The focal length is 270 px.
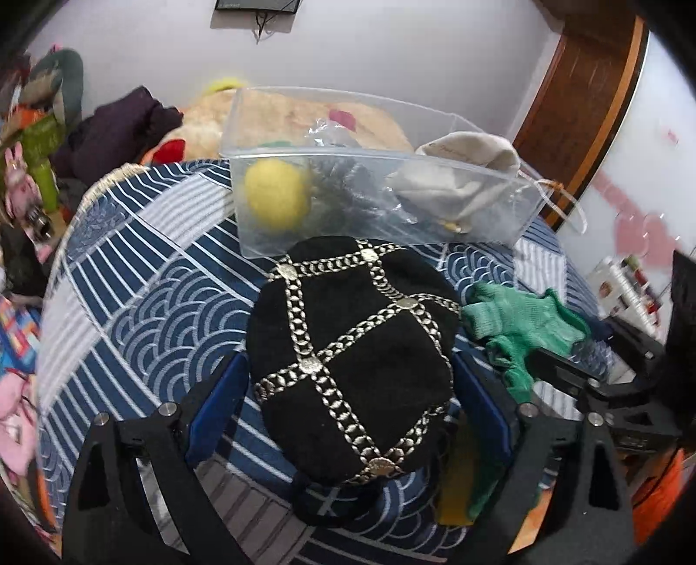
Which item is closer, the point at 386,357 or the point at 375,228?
the point at 386,357

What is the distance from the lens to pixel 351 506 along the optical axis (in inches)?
3.34

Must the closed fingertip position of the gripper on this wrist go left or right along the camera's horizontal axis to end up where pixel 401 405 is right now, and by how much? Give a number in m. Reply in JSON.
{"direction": "right", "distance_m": 0.019}

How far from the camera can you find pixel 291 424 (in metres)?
0.089

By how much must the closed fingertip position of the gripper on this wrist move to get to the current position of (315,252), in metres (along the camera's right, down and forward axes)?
(-0.017, -0.050, 0.005)

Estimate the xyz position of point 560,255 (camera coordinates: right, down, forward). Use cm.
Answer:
(24.7, -3.0, 23.9)

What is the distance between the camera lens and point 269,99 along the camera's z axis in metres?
0.202

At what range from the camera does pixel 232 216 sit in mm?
177

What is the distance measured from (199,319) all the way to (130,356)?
0.154 ft

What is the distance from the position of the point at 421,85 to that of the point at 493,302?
5.775 ft

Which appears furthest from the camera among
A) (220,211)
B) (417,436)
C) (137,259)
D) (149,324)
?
(220,211)

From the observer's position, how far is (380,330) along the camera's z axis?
0.336 ft

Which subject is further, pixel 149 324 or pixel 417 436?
pixel 149 324

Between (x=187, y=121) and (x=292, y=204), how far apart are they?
1.991 feet

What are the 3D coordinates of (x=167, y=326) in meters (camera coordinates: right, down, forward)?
(-0.097, 0.024, 0.118)

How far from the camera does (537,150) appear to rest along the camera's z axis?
5.066ft

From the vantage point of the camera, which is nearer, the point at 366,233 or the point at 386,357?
the point at 386,357

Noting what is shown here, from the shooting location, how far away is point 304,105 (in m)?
0.219

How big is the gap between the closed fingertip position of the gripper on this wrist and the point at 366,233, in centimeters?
7.8

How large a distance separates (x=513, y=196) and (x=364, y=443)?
0.657ft

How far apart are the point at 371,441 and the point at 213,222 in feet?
0.550

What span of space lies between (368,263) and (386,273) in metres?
0.011

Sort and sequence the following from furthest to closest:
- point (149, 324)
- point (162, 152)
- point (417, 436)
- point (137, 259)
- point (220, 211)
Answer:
point (162, 152) → point (220, 211) → point (137, 259) → point (149, 324) → point (417, 436)

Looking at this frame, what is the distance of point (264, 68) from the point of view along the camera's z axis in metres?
1.008

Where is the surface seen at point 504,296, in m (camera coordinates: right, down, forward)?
(0.098, 0.009, 0.148)

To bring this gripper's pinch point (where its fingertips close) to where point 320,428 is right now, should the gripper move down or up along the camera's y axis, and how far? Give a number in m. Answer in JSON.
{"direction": "down", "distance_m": 0.019}

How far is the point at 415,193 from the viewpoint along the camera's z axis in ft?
0.495
